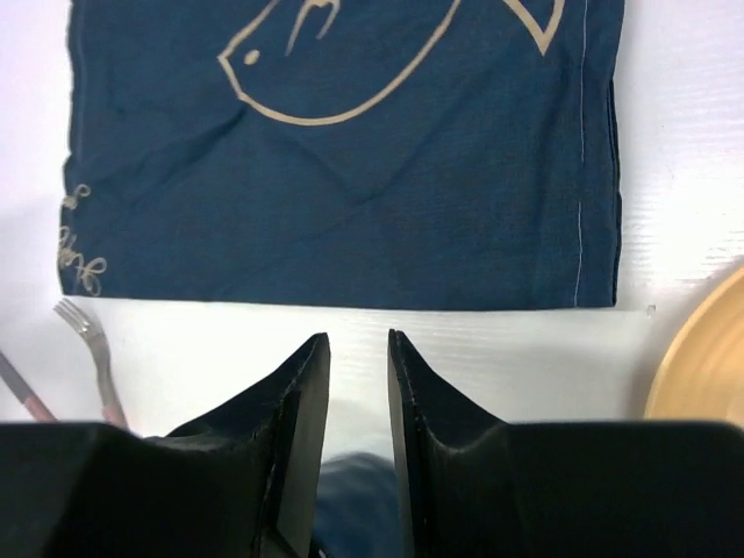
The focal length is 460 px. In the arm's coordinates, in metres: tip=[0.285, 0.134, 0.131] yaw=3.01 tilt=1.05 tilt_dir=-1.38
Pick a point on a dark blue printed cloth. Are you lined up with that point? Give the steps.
Dark blue printed cloth: pixel (373, 154)
Going straight down, the gripper lands at: (461, 333)
Error right in the picture ≈ -0.046 m
Error up in the picture ≈ 0.103 m
Picture right, in the arm's axes = (cos(yaw), sin(yaw)) = (cos(3.01), sin(3.01)) = (-0.991, 0.131)
Picture up, in the arm's axes = (-sin(yaw), cos(yaw)) = (-0.131, -0.991)
Move = error right * picture right + error up * picture up = -0.046 * (-0.991, 0.131) + 0.103 * (-0.131, -0.991) = (0.032, -0.108) m
Goal = tip + move = (0.285, 0.134) + (0.032, -0.108) = (0.317, 0.026) m
Distance to move = sqrt(0.032^2 + (-0.108)^2) = 0.113 m
Lined up (within 0.02 m)? 0.113 >= 0.02, so no
